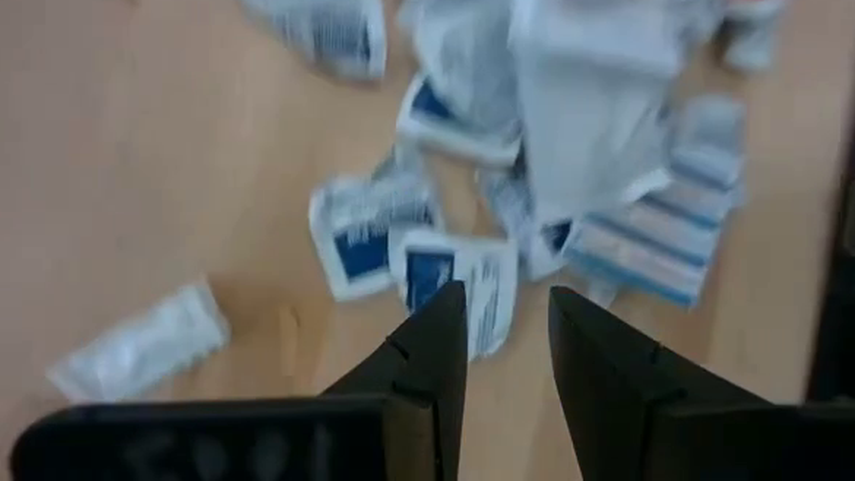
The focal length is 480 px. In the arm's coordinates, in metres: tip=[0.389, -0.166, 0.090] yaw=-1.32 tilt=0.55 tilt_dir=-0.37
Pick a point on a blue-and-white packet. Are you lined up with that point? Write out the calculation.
Blue-and-white packet: at (491, 279)
Going straight down, the gripper lands at: (431, 289)
Gap right in the picture ~ 0.022 m
Gap up in the picture ~ 0.004 m
Picture right, in the arm's axes = (cos(yaw), sin(yaw)) = (cos(-1.32), sin(-1.32)) = (0.248, -0.969)
Picture up, in the arm's axes = (-sin(yaw), cos(yaw)) = (0.969, 0.248)
Move = gap right * picture right + gap up * picture up = 0.022 * (0.248, -0.969) + 0.004 * (0.969, 0.248) = (0.009, -0.020) m
Goal = tip + move = (0.389, -0.166) + (0.009, -0.020) = (0.398, -0.186) m
Length of the move = sqrt(0.009**2 + (-0.020)**2) = 0.022 m
Lined up (within 0.02 m)? 0.022 >= 0.02, so no
